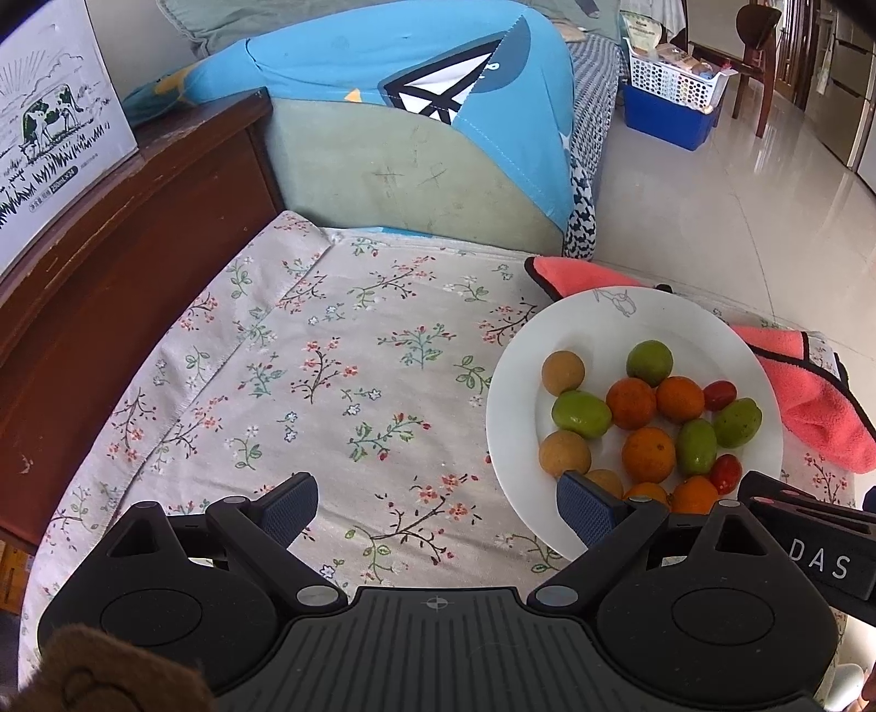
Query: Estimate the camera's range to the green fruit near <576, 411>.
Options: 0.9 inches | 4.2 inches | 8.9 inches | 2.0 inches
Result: 8.9 inches
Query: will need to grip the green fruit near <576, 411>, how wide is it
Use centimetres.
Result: 2.4 centimetres
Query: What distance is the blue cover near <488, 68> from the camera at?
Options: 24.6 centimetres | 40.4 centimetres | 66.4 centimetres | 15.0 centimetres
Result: 24.6 centimetres
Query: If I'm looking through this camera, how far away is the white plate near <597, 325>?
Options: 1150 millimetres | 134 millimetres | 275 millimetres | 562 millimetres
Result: 275 millimetres
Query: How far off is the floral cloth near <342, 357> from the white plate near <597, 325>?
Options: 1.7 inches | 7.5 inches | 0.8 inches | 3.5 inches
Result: 7.5 inches
